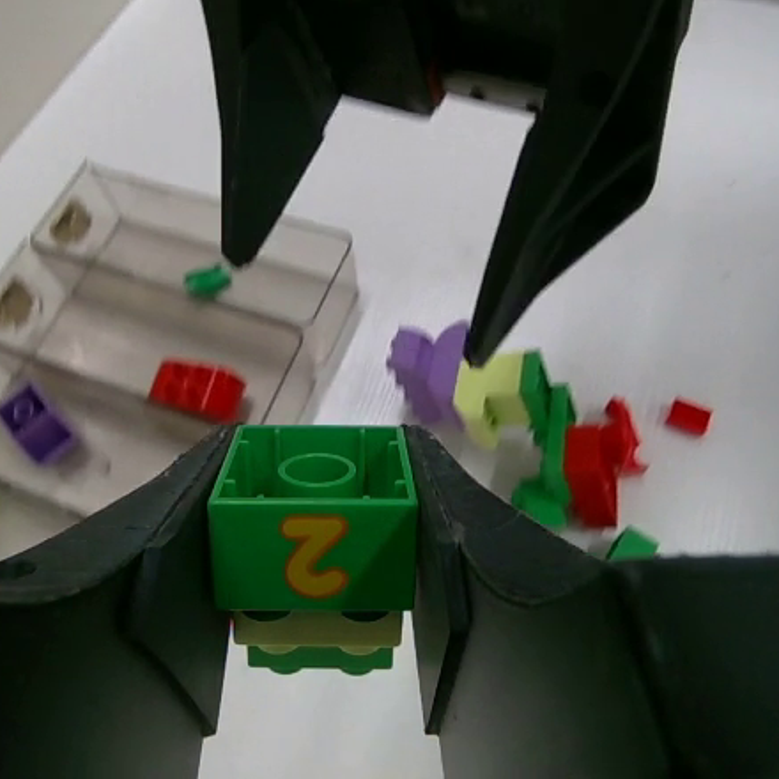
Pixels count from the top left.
[request] Which vertical edge of the frame is not the closest one to the red brick at [197, 390], right or left?
[reply] Right.
[request] Which direction, right or left, in the image should the red brick at [197, 390] be carried to place it onto the purple brick at [38, 425]?
[reply] Left.
